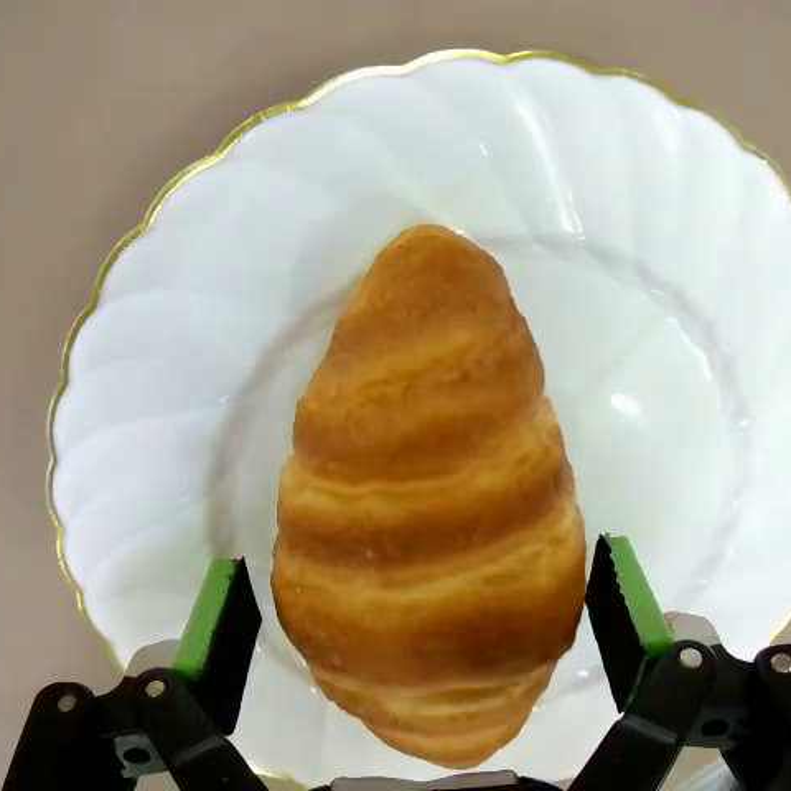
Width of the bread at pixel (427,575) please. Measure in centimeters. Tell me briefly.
The bread at pixel (427,575) measures 6.1 cm across.
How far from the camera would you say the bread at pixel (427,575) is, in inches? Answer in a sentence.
The bread at pixel (427,575) has a depth from the camera of 4.1 in.
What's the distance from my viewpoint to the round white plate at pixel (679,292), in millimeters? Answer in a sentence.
The round white plate at pixel (679,292) has a depth from the camera of 124 mm.
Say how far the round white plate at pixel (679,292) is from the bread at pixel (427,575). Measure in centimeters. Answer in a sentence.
In the real scene, the round white plate at pixel (679,292) and the bread at pixel (427,575) are separated by 8.6 cm, point to point.
